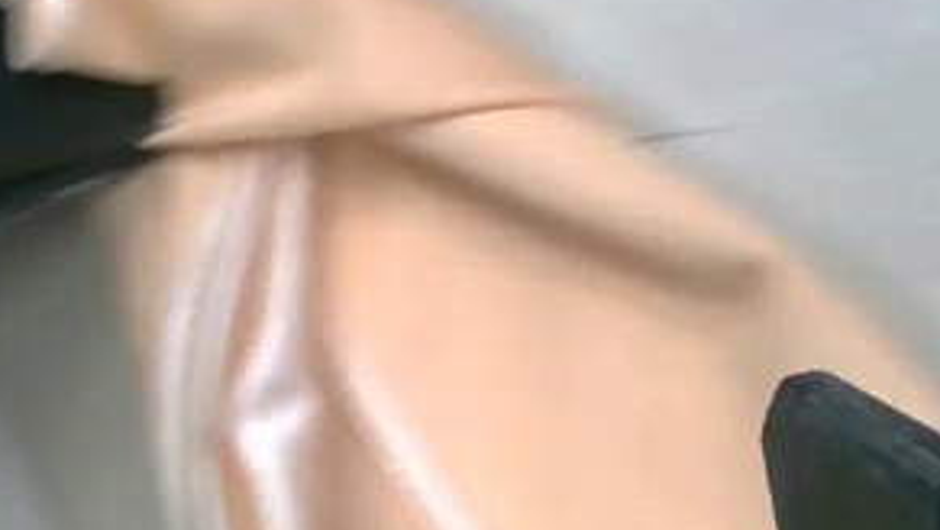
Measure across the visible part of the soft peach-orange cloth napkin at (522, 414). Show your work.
Real span ≈ 13.1 cm
Edge pixels: (171, 528), (854, 308)
Apparent span = sqrt((854 - 171)^2 + (528 - 308)^2) = 718 px
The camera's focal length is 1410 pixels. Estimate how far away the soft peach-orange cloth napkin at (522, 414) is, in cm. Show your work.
Distance = focal length * real span / apparent span = 1410 * 13.1 / 718 = 25.7 cm
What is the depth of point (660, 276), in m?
0.248
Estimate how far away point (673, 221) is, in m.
0.243
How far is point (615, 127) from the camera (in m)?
0.259
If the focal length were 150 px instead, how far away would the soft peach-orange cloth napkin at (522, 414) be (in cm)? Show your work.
Distance = focal length * real span / apparent span = 150 * 13.1 / 718 = 2.7 cm
